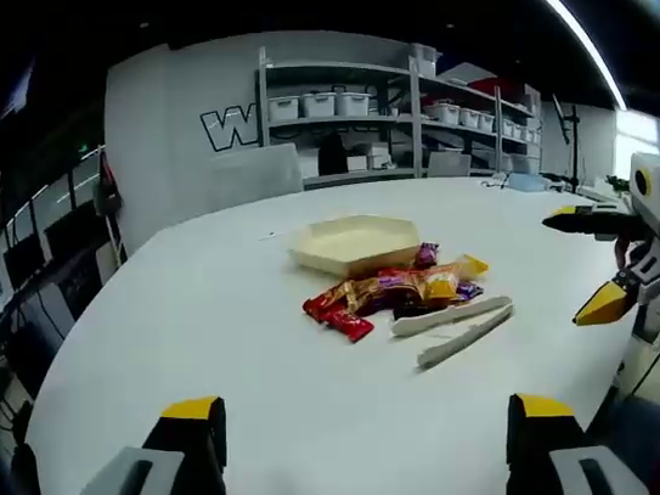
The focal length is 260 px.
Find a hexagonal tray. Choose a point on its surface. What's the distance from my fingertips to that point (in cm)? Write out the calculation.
Where the fingertips would meet: at (359, 386), depth ≈ 12.4 cm
Hexagonal tray: at (362, 243), depth ≈ 43.5 cm
Forward = object depth - fingertip depth = 43.5 - 12.4 = 31.1 cm
Right of the fingertips ≈ 0.0 cm
Down from the fingertips ≈ -12.4 cm
Total distance = √(forward² + right² + down²) = √(31.1² + 0.0² + (-12.4)²) = 33.5 cm
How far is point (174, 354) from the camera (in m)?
0.22
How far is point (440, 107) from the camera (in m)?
2.25
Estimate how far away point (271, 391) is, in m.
0.19
